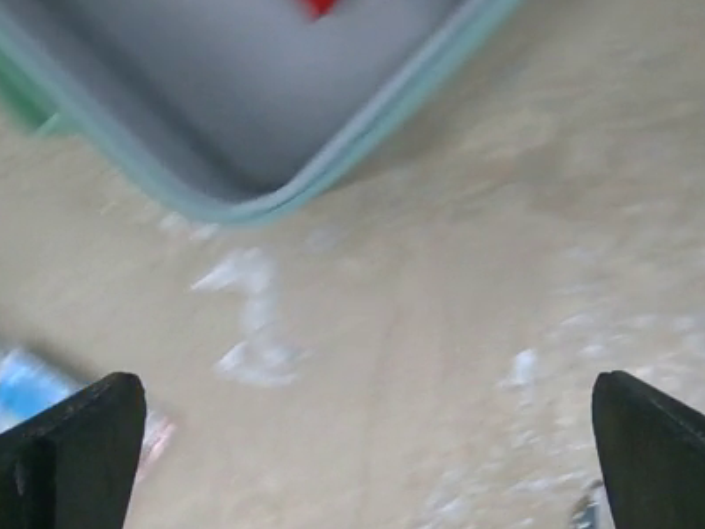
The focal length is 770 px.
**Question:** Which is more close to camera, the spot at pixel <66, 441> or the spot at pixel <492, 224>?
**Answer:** The spot at pixel <66, 441>.

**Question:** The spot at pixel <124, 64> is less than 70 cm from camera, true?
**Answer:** Yes.

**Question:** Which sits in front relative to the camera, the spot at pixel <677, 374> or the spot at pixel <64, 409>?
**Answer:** The spot at pixel <64, 409>.

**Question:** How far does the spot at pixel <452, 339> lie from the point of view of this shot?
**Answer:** 32.0 cm.

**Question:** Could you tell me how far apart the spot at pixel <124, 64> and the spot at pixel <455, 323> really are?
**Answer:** 16.9 cm.

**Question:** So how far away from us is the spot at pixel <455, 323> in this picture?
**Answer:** 31.9 cm.

